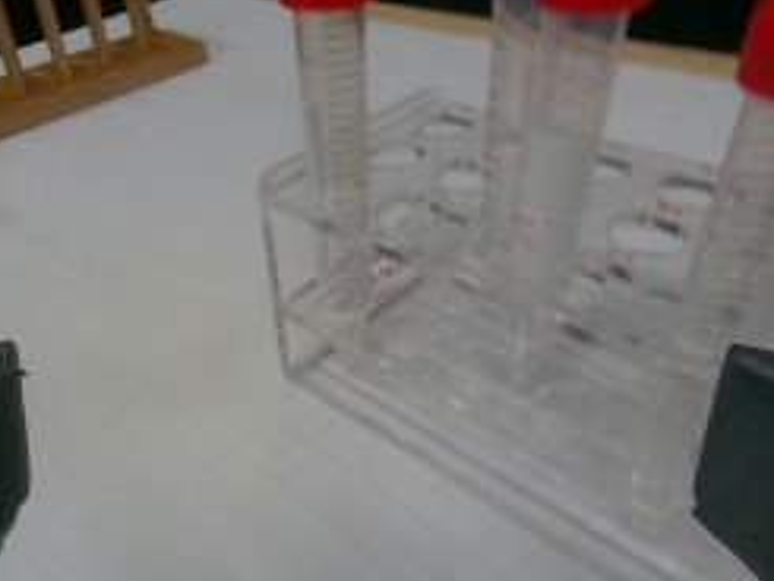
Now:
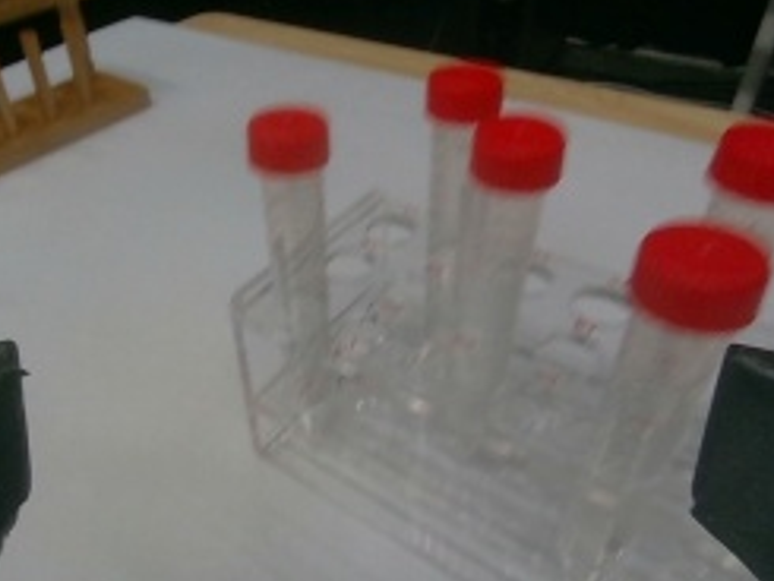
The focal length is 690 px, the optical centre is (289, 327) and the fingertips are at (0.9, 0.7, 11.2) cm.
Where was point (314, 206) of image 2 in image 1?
[355, 79]
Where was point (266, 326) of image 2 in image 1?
[298, 209]
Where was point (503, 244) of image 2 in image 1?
[577, 82]
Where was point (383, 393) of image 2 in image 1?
[431, 296]
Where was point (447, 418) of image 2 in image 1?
[501, 317]
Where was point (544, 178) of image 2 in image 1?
out of view
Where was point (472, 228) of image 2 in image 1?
[538, 75]
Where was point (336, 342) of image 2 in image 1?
[379, 237]
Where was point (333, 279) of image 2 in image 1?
[377, 173]
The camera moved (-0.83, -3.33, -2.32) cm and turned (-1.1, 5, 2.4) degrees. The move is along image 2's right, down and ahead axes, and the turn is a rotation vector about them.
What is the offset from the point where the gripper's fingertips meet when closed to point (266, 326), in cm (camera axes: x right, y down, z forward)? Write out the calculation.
In image 1: (298, 209)
Lens distortion: small
Without the rotation = (298, 209) rotated by (1.1, -5, -2.4) degrees = (232, 196)
Parallax in y = 196 - 326 = -130 px
Pixels from centre = 196 - 327 = -131 px
Depth = (focal length · move down - pixels from centre · move ahead) / parallax = (690 · (-3.33) - (-131) · (-2.32)) / (-130) = (-2297.7 - 303.92) / (-130) = -2601.62 / (-130) = 20.0 cm
Right of the camera = (x - centre x) · depth / focal length = (266 - 289) · 20.0 / 690 = -0.7 cm
Down from the camera = (y - centre y) · depth / focal length = (326 - 327) · 20.0 / 690 = 0.0 cm
Offset = (right, down, depth) - fingertips = (-0.7, 0.0, 20.0) - (0.9, 0.7, 11.2) = (-1.6, -0.7, 8.8) cm
Would closing now pinch that exact spot? no
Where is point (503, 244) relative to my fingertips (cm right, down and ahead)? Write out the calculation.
In image 1: (577, 82)
Lens distortion: small
Without the rotation = (577, 82) rotated by (1.1, -5, -2.4) degrees = (500, 65)
Parallax in y = 65 - 244 = -179 px
Pixels from centre = 65 - 327 = -262 px
Depth = (focal length · move down - pixels from centre · move ahead) / parallax = (690 · (-3.33) - (-262) · (-2.32)) / (-179) = (-2297.7 - 607.84) / (-179) = -2905.54 / (-179) = 16.2 cm
Right of the camera = (x - centre x) · depth / focal length = (503 - 289) · 16.2 / 690 = 5.0 cm
Down from the camera = (y - centre y) · depth / focal length = (244 - 327) · 16.2 / 690 = -1.9 cm
Offset = (right, down, depth) - fingertips = (5.0, -1.9, 16.2) - (0.9, 0.7, 11.2) = (4.1, -2.6, 5.0) cm
Would closing now pinch that exact spot? no
